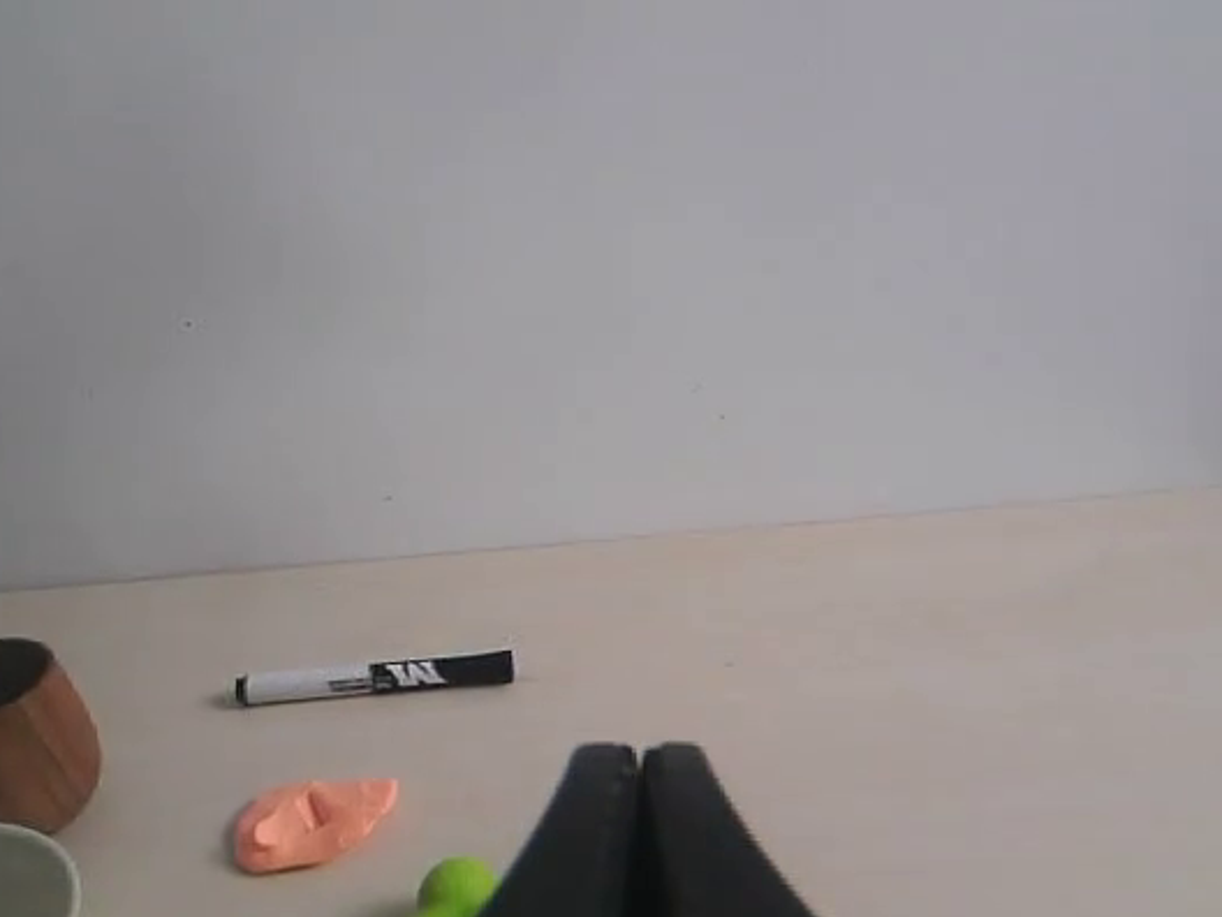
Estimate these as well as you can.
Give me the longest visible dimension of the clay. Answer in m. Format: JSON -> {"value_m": 0.07}
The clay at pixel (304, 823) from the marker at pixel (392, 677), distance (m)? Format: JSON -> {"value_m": 0.11}
